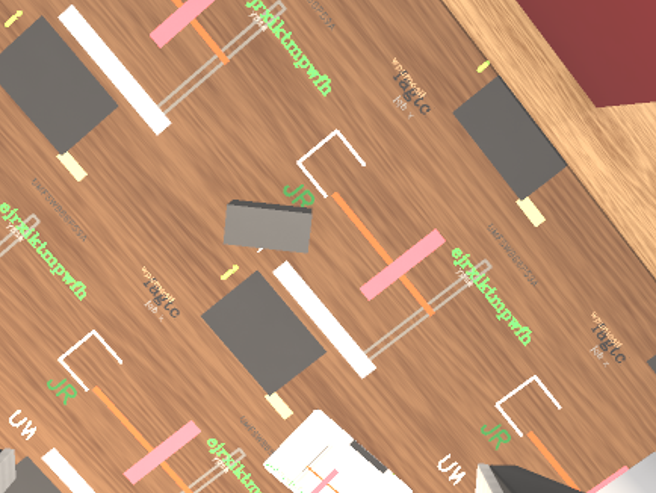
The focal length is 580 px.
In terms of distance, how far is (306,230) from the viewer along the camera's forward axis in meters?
0.331

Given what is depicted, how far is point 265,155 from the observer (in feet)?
1.145

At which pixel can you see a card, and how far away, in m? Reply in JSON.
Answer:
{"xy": [337, 477], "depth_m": 0.389}

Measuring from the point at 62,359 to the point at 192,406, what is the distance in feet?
0.292

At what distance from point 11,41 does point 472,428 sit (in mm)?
373

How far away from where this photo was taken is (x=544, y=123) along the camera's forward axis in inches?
44.94

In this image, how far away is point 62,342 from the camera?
36.8cm

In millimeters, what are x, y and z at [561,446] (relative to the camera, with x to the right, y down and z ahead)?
(149, 128, 390)

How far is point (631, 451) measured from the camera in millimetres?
391

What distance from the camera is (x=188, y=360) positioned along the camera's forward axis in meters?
0.372

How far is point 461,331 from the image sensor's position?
373 mm

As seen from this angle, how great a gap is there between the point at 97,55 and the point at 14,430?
24.8 cm

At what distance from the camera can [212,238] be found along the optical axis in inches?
14.08

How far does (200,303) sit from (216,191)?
0.072 m

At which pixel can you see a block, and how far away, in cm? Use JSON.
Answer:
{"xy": [268, 226], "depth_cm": 33.0}

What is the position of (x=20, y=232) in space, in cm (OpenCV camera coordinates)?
(-19.3, -0.9, 35.4)
